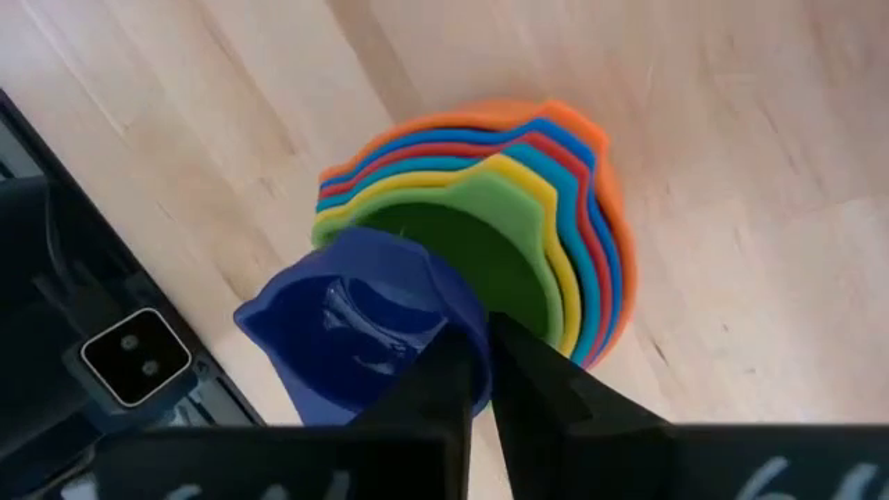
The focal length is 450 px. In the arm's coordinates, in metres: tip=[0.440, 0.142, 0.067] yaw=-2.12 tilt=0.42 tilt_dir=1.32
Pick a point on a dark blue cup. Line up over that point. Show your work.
Dark blue cup: pixel (364, 322)
Where the gripper would land: (539, 227)
Gap right in the picture ≈ -0.029 m
Gap up in the picture ≈ -0.002 m
Picture right, in the arm's axes = (cos(yaw), sin(yaw)) = (cos(-2.12), sin(-2.12)) = (-0.522, -0.853)
Picture up, in the arm's axes = (-sin(yaw), cos(yaw)) = (0.853, -0.522)
Move = gap right × picture right + gap up × picture up = -0.029 × (-0.522, -0.853) + (-0.002) × (0.853, -0.522) = (0.013, 0.026) m
New position = tip + move = (0.440, 0.142) + (0.013, 0.026) = (0.453, 0.168) m
Length of the move = √(0.013² + 0.026²) = 0.029 m
Already lined up (within 0.02 m)? 0.029 ≥ 0.02, so no
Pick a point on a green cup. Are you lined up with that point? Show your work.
Green cup: pixel (478, 257)
Where the gripper would land: (539, 227)
Gap right in the picture ≈ -0.002 m
Gap up in the picture ≈ 0.017 m (measured parallel to the ground, though from here the point appears below the landing spot)
Picture right, in the arm's axes = (cos(yaw), sin(yaw)) = (cos(-2.12), sin(-2.12)) = (-0.522, -0.853)
Picture up, in the arm's axes = (-sin(yaw), cos(yaw)) = (0.853, -0.522)
Move = gap right × picture right + gap up × picture up = -0.002 × (-0.522, -0.853) + 0.017 × (0.853, -0.522) = (0.016, -0.007) m
New position = tip + move = (0.440, 0.142) + (0.016, -0.007) = (0.456, 0.135) m
Length of the move = √(0.016² + (-0.007)²) = 0.017 m
Lined up (within 0.02 m)? 0.017 < 0.02, so yes
